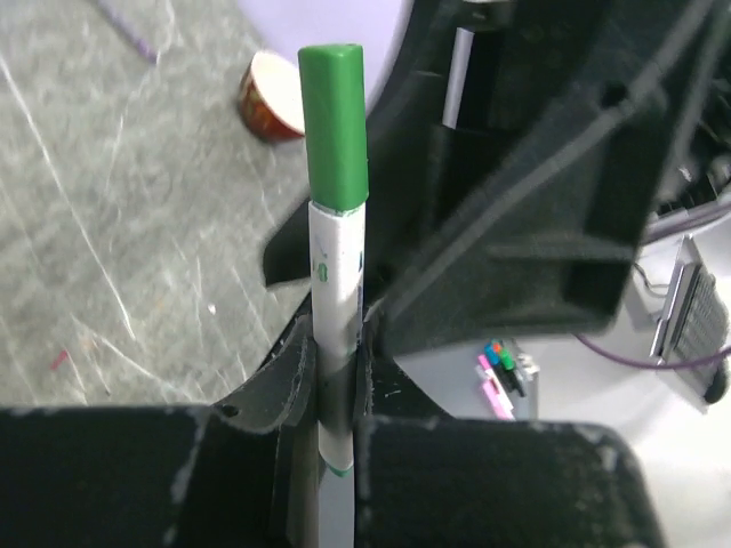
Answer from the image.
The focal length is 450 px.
Q: Estimate the distance from the camera to pixel (152, 393). Measure in millimeters.
A: 355
Q: Estimate the distance from the camera to pixel (226, 275). Measure in millimeters.
A: 458
Q: Estimate the distance from the camera to pixel (483, 217). Measure in millimeters.
A: 102
Q: Estimate the distance from the camera to pixel (54, 369). Measure in millimeters.
A: 310
Q: Estimate the distance from the camera to pixel (112, 169). Measure in millimeters.
A: 405
Q: Estimate the distance from the camera to pixel (371, 233). Measure in millimeters.
A: 152
